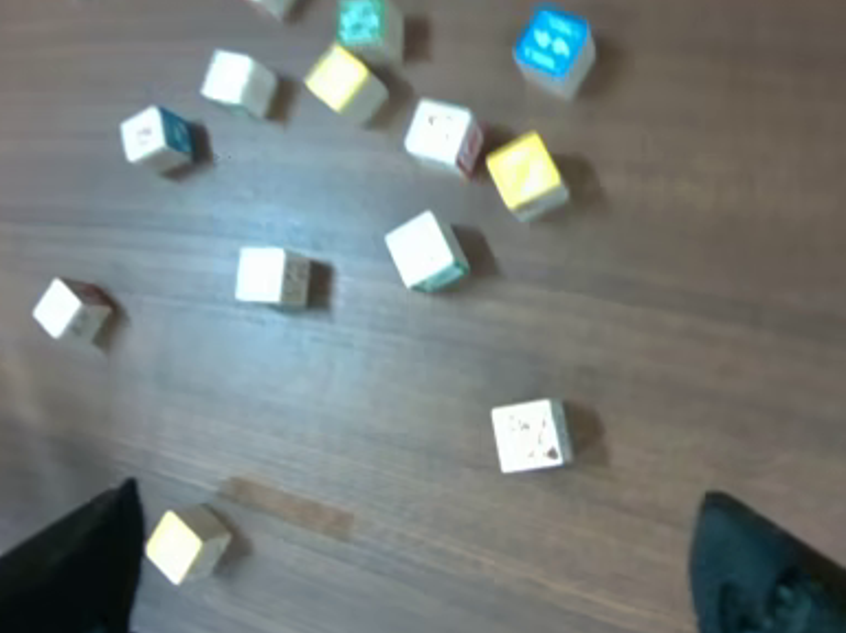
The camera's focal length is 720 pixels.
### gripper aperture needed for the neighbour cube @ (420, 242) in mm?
33

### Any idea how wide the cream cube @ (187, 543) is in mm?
40

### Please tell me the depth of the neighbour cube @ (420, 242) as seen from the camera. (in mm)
374

